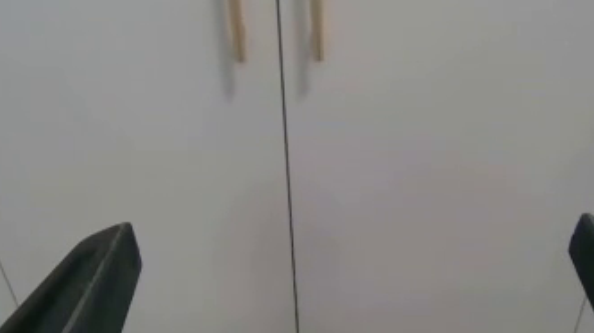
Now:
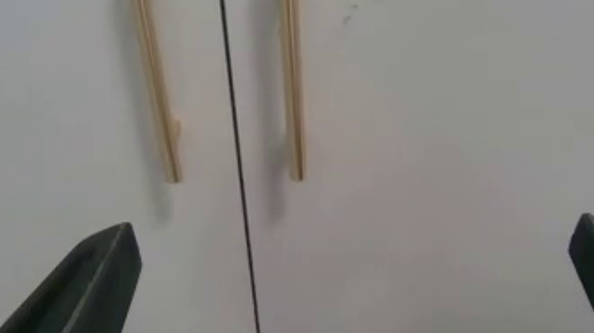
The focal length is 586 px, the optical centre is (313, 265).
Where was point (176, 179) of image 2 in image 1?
[240, 60]
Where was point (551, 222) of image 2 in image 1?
[484, 101]
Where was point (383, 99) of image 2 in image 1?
[371, 10]
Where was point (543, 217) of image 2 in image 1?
[478, 97]
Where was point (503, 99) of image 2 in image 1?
[446, 11]
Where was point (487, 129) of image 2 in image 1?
[437, 32]
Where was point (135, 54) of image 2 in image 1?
out of view
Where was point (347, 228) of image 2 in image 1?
[349, 101]
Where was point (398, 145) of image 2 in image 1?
[381, 42]
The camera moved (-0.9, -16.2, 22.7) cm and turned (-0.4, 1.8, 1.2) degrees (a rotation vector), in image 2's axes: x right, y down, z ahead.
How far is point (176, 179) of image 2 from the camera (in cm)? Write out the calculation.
Same point in image 1: (240, 60)
Lens distortion: small
Without the rotation = (240, 60) rotated by (0.4, -1.8, -1.2) degrees = (217, 56)
Shift in y = 56 - 179 = -123 px
Pixels from centre = 56 - 265 = -209 px
Depth = (focal length × move down - pixels from centre × move ahead) / shift = (586 × (-16.2) - (-209) × 22.7) / (-123) = (-9493.2 - (-4744.3)) / (-123) = -4748.9 / (-123) = 38.6 cm
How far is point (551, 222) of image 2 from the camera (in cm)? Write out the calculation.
Same point in image 1: (484, 101)
Lens distortion: small
Without the rotation = (484, 101) rotated by (0.4, -1.8, -1.2) degrees = (461, 95)
Shift in y = 95 - 222 = -127 px
Pixels from centre = 95 - 265 = -170 px
Depth = (focal length × move down - pixels from centre × move ahead) / shift = (586 × (-16.2) - (-170) × 22.7) / (-127) = (-9493.2 - (-3859)) / (-127) = -5634.2 / (-127) = 44.4 cm
